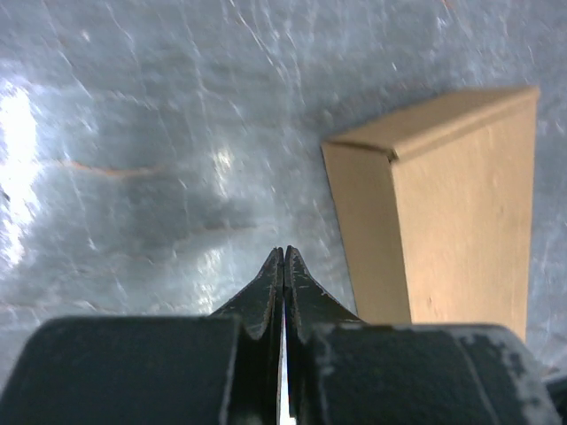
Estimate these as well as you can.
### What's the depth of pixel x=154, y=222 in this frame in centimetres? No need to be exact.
15 centimetres

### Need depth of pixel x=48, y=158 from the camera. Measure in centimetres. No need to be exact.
13 centimetres

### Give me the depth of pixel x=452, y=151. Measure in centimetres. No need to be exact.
14 centimetres

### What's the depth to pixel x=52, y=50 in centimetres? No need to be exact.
12 centimetres

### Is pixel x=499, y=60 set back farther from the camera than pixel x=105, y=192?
Yes

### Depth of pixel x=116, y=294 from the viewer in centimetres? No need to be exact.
15 centimetres

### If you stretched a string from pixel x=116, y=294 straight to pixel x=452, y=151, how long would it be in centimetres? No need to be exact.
16 centimetres

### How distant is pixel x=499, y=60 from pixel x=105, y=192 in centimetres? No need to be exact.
24 centimetres

